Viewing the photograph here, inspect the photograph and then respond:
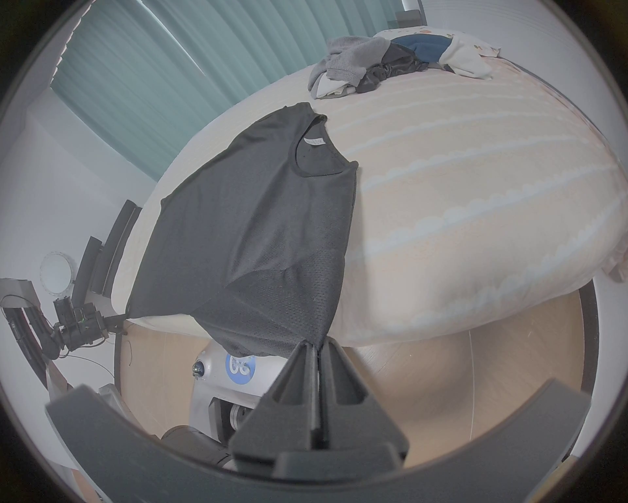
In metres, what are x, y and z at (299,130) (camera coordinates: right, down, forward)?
(-0.025, -0.219, 0.268)

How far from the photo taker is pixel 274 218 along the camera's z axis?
0.653ft

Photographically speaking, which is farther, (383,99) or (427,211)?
(383,99)

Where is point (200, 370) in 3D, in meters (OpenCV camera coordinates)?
(-0.301, 0.317, 0.340)

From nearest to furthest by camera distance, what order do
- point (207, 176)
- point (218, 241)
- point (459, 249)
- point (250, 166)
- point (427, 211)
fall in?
1. point (459, 249)
2. point (427, 211)
3. point (218, 241)
4. point (250, 166)
5. point (207, 176)

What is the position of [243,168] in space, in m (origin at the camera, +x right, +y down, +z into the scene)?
(-0.133, -0.156, 0.288)

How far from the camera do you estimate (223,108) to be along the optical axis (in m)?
1.174

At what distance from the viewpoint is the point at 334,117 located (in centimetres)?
27.5

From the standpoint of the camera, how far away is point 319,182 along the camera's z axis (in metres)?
0.193

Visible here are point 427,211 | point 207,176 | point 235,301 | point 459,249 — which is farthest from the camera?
point 207,176

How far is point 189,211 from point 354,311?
0.386 m

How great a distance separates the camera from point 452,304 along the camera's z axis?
0.110 metres

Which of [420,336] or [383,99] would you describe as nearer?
[420,336]

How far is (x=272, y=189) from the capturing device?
0.721 ft

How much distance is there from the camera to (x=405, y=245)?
0.136 m

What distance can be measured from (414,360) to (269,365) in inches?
15.60

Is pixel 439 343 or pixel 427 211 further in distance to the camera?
pixel 439 343

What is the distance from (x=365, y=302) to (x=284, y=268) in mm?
80

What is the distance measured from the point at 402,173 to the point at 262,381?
1.382 feet

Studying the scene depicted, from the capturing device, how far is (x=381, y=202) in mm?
163

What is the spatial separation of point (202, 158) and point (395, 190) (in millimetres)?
685

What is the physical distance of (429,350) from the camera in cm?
38.4

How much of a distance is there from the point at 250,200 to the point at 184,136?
2.088 meters
